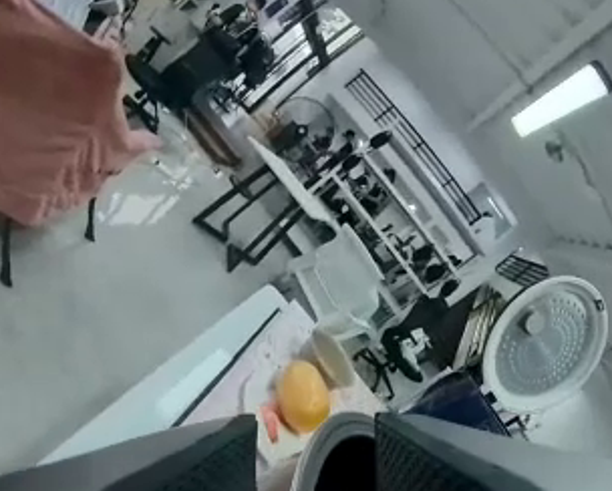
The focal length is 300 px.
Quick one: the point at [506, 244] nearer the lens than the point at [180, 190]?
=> Nope
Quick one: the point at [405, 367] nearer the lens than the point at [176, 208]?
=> Nope
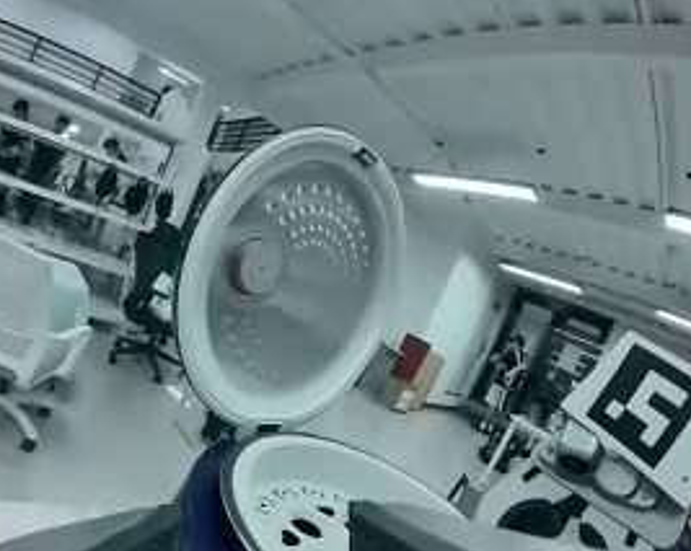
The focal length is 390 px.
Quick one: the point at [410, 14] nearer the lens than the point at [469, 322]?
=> Yep
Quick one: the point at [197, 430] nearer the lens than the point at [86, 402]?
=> Nope
